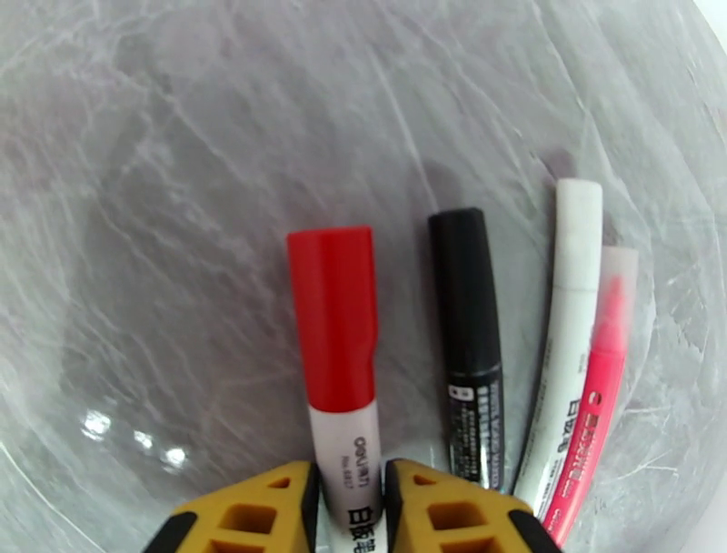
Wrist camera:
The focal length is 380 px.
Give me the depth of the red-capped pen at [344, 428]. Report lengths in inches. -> 3.0
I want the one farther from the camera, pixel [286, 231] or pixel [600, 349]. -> pixel [600, 349]
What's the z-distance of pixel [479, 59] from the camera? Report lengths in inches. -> 3.5
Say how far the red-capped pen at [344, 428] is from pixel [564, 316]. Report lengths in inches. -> 2.7
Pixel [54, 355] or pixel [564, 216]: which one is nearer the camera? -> pixel [54, 355]
